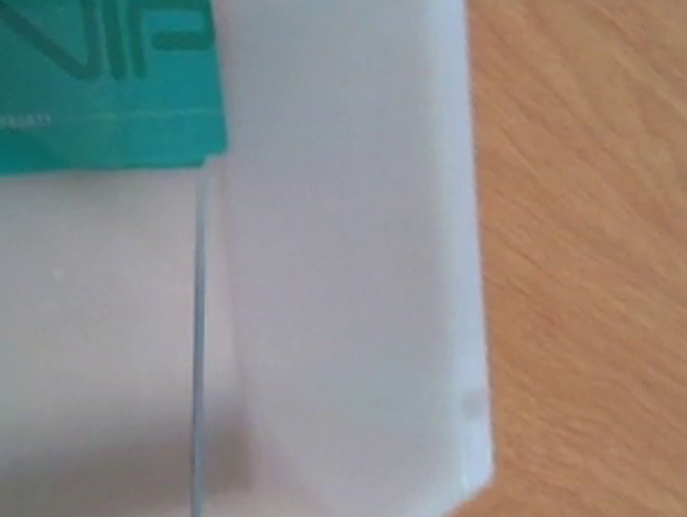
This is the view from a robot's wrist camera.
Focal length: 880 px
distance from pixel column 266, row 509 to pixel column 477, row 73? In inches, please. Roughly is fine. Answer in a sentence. It's about 6 inches.
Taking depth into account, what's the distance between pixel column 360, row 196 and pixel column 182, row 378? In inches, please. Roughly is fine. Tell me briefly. roughly 3 inches
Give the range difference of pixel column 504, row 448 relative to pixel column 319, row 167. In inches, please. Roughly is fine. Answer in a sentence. My estimate is 4 inches.
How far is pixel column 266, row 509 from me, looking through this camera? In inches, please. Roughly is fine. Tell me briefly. 9 inches from the camera.
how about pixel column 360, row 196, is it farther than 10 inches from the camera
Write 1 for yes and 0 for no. 0
